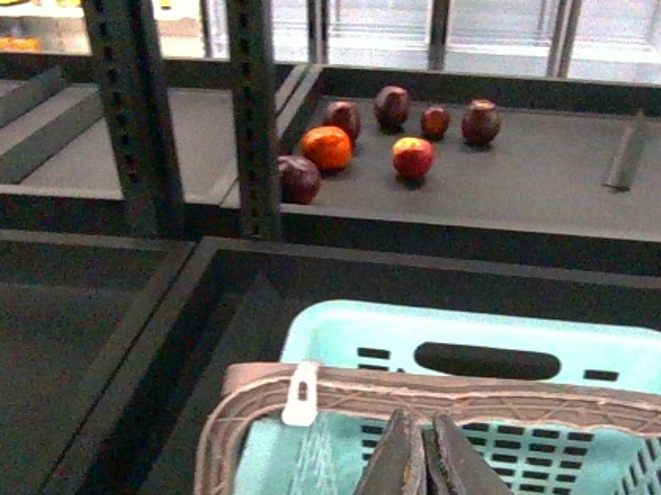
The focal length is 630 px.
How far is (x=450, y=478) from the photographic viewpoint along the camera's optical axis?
7.7 cm

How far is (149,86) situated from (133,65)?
0.123 ft

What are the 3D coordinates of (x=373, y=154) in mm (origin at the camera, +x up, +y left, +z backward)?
(181, -85, -1243)

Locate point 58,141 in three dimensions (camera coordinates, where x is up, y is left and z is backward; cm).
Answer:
(20.7, 53.8, -128.0)

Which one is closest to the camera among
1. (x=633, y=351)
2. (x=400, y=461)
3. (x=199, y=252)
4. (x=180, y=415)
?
(x=400, y=461)

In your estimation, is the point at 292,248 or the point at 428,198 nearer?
the point at 292,248

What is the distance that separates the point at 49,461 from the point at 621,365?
44.4 cm

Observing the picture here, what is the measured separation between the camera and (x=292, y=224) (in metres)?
0.884

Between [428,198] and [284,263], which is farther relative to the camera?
[428,198]

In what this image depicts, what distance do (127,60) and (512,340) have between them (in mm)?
521

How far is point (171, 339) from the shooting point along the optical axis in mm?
644

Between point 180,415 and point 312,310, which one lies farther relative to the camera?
point 180,415

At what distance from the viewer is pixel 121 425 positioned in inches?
21.29

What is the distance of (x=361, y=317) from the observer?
45.0cm

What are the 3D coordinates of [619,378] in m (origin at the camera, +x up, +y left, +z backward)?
(-0.094, -0.208, -0.434)

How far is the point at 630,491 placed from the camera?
43.6 cm

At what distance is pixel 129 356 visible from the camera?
1.996 feet

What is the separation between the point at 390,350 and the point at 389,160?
31.32 inches

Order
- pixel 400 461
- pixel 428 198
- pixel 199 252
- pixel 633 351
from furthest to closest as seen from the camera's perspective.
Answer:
pixel 428 198 > pixel 199 252 > pixel 633 351 > pixel 400 461

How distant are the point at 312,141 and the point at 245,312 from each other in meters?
0.494

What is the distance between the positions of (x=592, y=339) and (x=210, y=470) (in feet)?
0.972

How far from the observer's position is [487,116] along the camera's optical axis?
1235mm

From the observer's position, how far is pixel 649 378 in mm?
421
